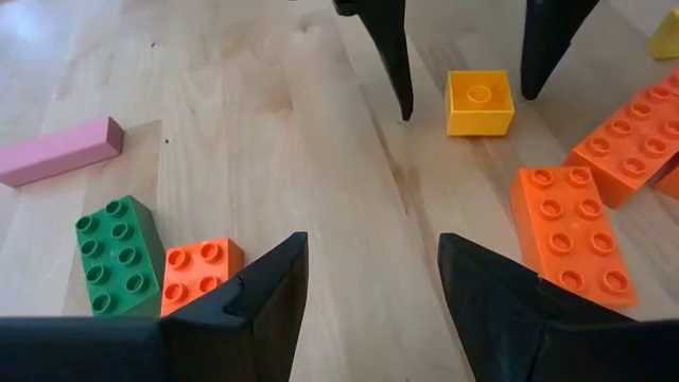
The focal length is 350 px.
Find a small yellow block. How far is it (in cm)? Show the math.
Location: (480, 104)
Edge pixels: (446, 103), (512, 103)
Span in the image = 512 − 446 = 66 px
True span ≈ 3.4 cm
Distance = focal length × true span / span in the image = 350 × 3.4 / 66 = 18.0 cm
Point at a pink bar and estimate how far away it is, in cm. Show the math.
Location: (62, 152)
Edge pixels: (54, 133), (66, 171)
Span in the image = √((66 − 54)² + (171 − 133)²) = 40 px
True span ≈ 2.7 cm
Distance = focal length × true span / span in the image = 350 × 2.7 / 40 = 23.6 cm
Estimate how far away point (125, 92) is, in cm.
26.1
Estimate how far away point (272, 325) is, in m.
0.07
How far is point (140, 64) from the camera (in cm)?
27.6
